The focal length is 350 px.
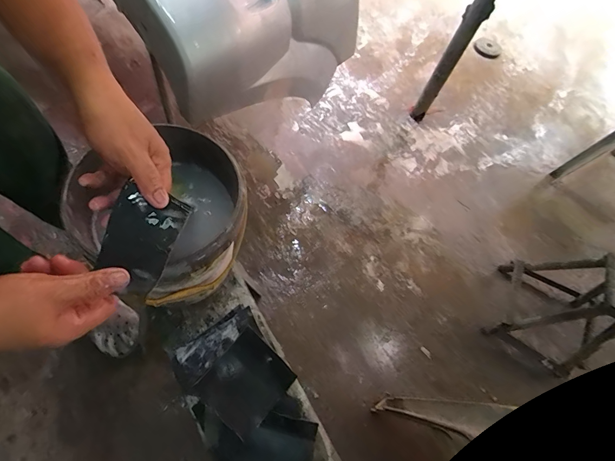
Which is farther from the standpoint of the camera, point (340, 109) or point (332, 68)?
point (340, 109)

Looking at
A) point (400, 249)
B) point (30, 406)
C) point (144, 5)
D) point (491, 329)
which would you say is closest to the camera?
point (144, 5)

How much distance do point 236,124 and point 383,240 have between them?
0.73 meters

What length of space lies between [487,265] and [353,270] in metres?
0.46

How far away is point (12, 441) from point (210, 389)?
2.240 ft

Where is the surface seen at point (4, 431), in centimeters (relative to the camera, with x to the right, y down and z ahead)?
(-75.5, 50.0, 81.8)

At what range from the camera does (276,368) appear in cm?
56.3

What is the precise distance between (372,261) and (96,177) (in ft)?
3.21

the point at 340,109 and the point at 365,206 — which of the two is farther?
the point at 340,109

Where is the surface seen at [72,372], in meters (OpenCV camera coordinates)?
(-0.653, 0.394, 0.924)

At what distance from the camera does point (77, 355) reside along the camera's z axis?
0.94m

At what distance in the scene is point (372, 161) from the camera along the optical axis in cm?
141.6

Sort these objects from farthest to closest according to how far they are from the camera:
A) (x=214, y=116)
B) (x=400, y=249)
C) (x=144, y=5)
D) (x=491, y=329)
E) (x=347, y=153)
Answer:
(x=347, y=153), (x=400, y=249), (x=491, y=329), (x=214, y=116), (x=144, y=5)

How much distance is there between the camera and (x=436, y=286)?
1.18 metres

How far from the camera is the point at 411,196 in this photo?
4.440ft

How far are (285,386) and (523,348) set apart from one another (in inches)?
33.96

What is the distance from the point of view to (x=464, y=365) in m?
1.08

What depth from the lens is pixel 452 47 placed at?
131.9 cm

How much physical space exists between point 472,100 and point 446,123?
0.24 metres

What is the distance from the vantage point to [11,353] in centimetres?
89.6

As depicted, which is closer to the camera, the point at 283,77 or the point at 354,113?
the point at 283,77

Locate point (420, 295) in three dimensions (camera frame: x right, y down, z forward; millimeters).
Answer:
(364, 210, 1160)

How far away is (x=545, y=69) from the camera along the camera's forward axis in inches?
72.79
